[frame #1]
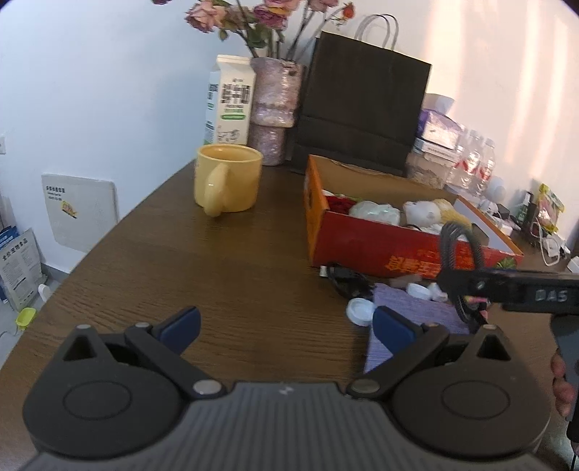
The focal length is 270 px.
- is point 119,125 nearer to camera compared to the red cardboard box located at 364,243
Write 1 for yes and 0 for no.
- 0
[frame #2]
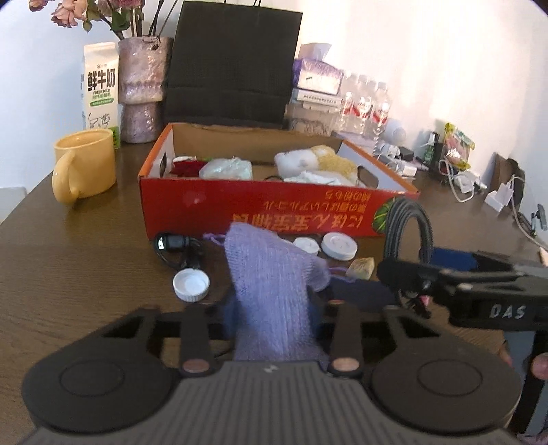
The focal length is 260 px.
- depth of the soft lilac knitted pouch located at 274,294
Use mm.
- about 118 mm
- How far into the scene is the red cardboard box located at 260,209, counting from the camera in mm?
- about 251 mm
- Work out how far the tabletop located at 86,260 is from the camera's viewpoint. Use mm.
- about 203 mm
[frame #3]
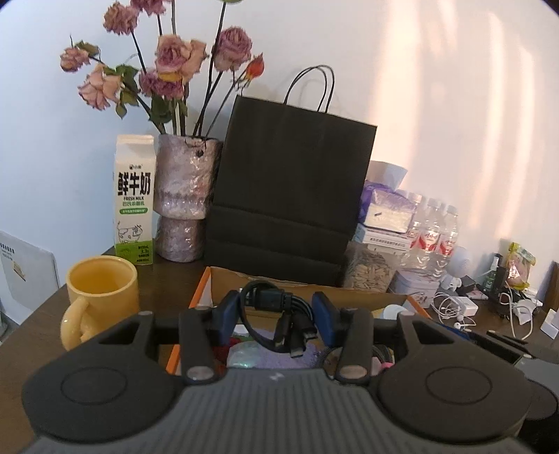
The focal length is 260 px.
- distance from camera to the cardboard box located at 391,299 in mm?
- about 392 mm
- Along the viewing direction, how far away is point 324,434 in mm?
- about 39 mm
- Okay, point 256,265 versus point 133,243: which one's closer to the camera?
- point 133,243
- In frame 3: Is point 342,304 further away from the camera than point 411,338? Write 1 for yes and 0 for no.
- 1
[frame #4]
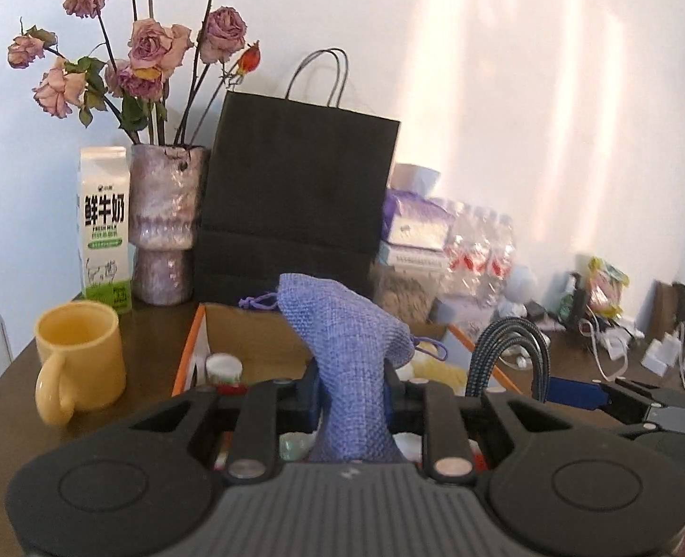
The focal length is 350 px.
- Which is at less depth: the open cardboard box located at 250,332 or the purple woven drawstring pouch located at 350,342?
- the purple woven drawstring pouch
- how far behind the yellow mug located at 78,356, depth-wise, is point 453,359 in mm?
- about 201 mm
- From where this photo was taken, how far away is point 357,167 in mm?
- about 478 mm
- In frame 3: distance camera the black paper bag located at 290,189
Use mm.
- about 446 mm
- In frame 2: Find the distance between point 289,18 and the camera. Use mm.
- about 392 mm
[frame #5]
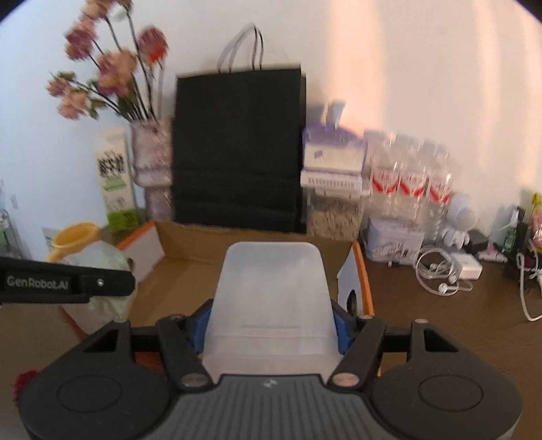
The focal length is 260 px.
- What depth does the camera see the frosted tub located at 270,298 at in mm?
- about 115 mm
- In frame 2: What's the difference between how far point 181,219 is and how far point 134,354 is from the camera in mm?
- about 180 mm
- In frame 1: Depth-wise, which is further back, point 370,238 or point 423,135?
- point 423,135
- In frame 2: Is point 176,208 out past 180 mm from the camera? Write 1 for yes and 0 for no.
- 1
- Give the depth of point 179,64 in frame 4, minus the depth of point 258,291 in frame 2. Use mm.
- 213 mm
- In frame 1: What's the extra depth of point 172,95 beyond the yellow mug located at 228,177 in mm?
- about 265 mm
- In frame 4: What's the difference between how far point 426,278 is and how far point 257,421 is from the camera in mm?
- about 483 mm
